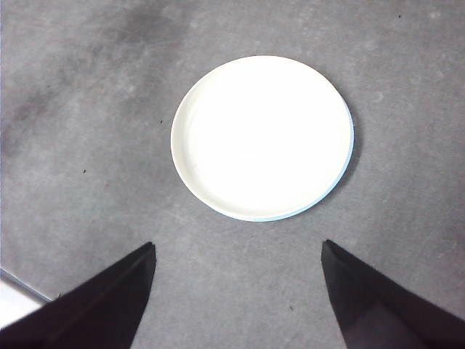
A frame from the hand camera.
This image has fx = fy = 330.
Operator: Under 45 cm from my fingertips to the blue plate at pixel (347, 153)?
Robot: yes
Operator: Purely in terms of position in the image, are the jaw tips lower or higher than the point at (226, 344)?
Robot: higher
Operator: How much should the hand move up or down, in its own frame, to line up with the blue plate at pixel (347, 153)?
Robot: 3.3 cm down
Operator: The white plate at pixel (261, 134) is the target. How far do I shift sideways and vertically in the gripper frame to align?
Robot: 2.8 cm right and 2.7 cm down
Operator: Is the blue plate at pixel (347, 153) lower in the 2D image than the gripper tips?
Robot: no
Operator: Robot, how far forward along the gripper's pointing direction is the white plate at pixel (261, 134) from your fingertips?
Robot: about 28.3 cm
